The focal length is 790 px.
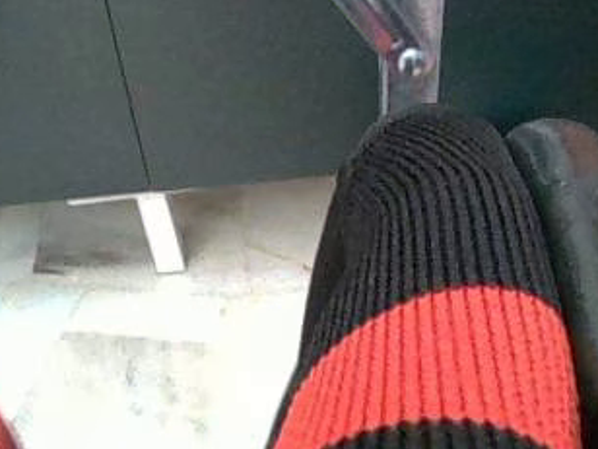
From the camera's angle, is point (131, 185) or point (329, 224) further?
point (131, 185)

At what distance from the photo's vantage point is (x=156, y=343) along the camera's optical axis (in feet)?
3.475

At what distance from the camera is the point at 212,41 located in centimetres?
81.7

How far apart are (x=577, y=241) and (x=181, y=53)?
0.792 m

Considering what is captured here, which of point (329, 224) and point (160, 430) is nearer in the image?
point (329, 224)

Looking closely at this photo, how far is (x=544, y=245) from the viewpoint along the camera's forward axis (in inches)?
2.67

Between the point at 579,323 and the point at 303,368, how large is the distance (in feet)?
0.075

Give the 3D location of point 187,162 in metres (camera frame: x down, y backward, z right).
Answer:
(-0.073, -0.923, -0.127)

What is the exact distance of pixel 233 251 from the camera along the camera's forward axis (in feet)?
3.829

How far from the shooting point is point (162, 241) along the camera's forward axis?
110.3cm

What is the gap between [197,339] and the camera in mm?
1058

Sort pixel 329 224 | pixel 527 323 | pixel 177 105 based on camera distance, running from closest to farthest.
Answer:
pixel 527 323 → pixel 329 224 → pixel 177 105

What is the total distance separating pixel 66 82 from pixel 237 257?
1.321 ft

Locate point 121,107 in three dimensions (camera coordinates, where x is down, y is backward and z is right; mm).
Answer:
(-127, -865, -190)

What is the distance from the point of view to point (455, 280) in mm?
61

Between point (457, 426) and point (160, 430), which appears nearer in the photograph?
point (457, 426)

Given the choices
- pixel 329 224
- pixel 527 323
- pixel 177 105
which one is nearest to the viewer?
pixel 527 323

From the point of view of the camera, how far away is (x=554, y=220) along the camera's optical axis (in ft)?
0.232

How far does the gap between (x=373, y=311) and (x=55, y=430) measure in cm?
98.7

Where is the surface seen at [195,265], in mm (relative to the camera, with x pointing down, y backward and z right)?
(57, -1155, -146)

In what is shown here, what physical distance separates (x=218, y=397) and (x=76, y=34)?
1.508 ft

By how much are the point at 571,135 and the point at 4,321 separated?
3.656ft

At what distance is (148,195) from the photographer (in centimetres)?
104.5
